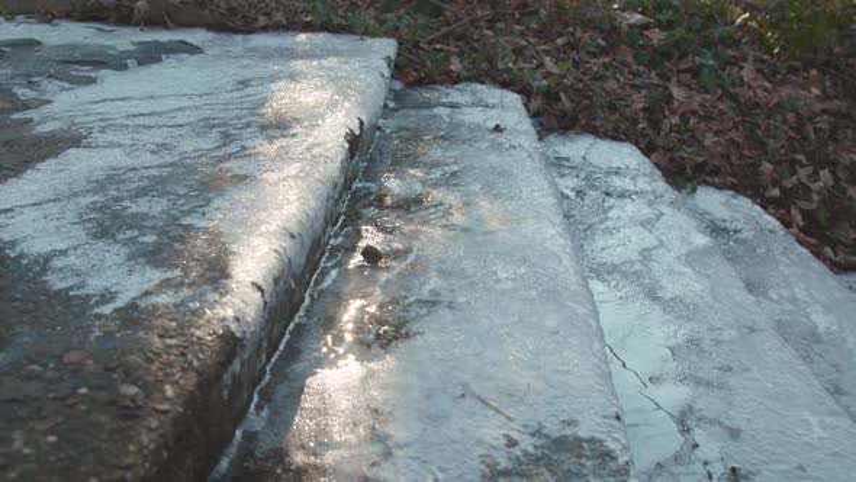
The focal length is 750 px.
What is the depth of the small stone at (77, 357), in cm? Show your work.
Edge pixels: (62, 357), (91, 357)
Real size ≈ 3.4 cm
Size in pixels = 91 - 62 = 29 px
Depth = focal length × real size / size in pixels = 750 × 3.4 / 29 = 87.9 cm
